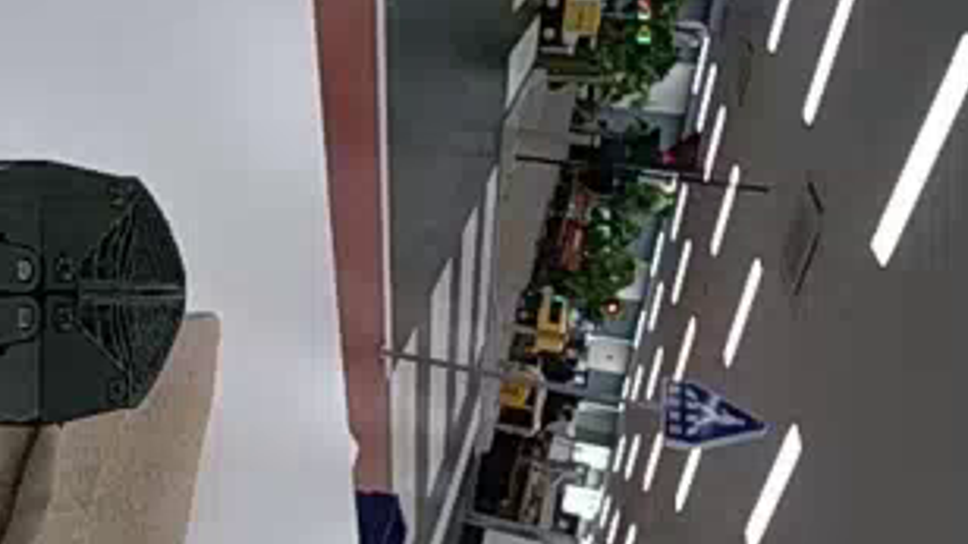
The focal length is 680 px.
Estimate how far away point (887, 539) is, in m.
3.468
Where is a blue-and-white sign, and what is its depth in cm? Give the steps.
Position in the image: (705, 422)
Opposite edges: (664, 415), (752, 415)
Size in pixels = 752 - 664 = 88 px
Real size ≈ 44.6 cm
Depth = focal length × real size / size in pixels = 680 × 44.6 / 88 = 344.6 cm
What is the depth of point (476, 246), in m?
5.803
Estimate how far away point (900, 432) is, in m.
3.482
